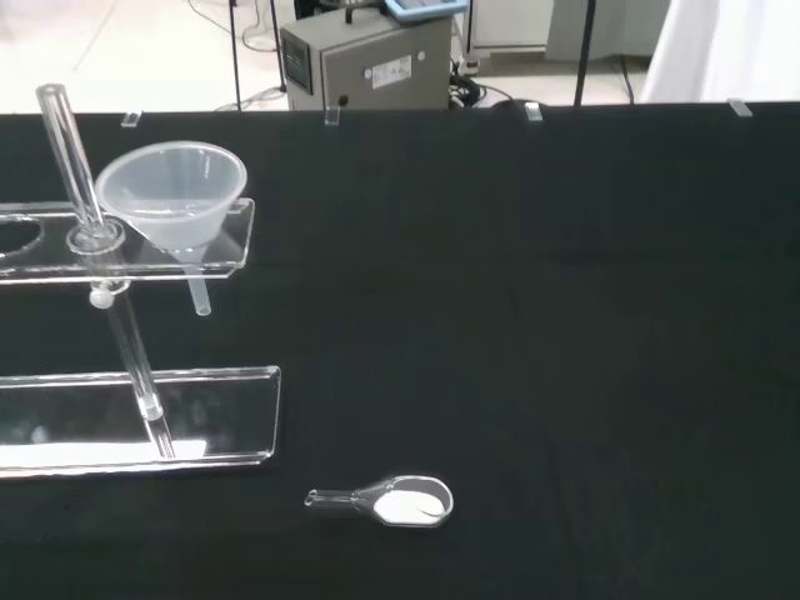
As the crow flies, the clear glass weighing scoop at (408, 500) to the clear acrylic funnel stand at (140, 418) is 23 cm.
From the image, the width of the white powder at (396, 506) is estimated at 2 cm.
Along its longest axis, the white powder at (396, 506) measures 5 cm.
